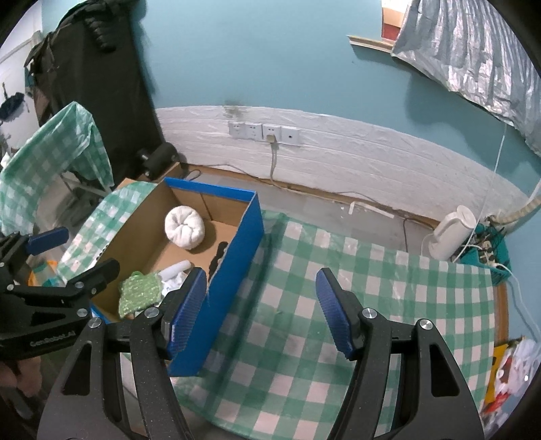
100 centimetres: is point (354, 151) farther than that from the camera?
Options: No | Yes
No
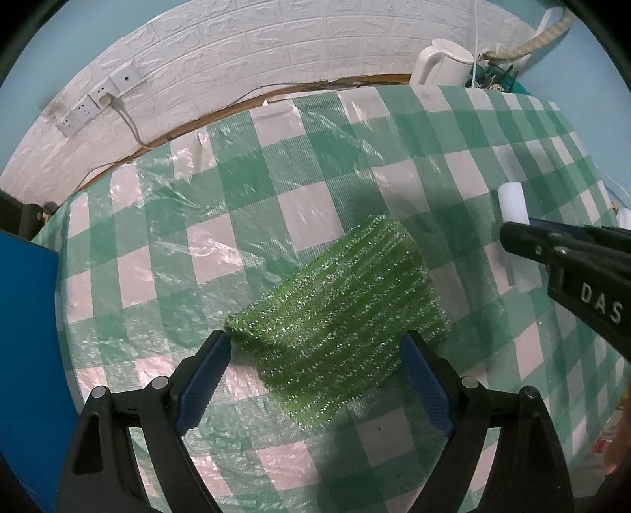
6 centimetres: is point (350, 175) farther than that from the camera?
Options: No | Yes
Yes
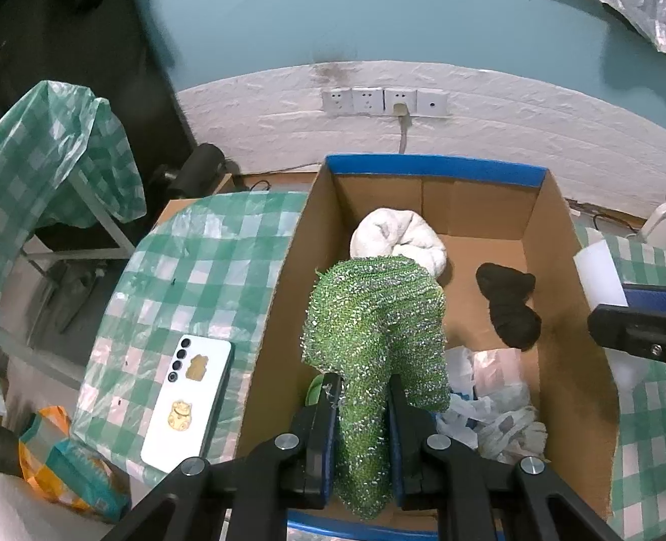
50 centimetres: is point (219, 295) farther than that from the camera?
Options: Yes | No
No
